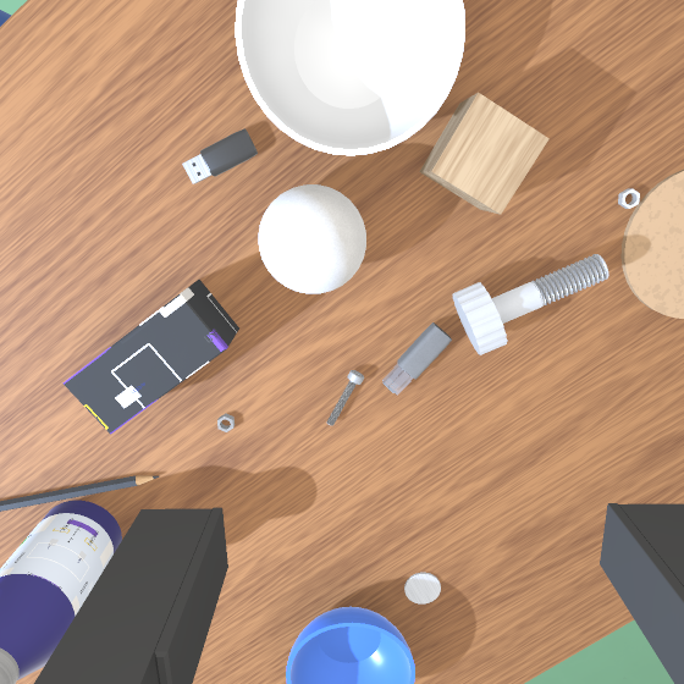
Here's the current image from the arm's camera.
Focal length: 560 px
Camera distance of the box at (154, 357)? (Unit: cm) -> The depth is 29.8 centimeters.
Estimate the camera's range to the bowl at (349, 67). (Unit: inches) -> The bowl at (349, 67) sits about 11.7 inches away.
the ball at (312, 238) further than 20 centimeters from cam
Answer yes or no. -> Yes
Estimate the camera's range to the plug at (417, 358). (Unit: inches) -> Estimated at 13.1 inches.
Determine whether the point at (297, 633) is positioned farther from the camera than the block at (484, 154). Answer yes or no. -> Yes
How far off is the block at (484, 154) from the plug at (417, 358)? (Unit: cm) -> roughly 12.0 centimeters
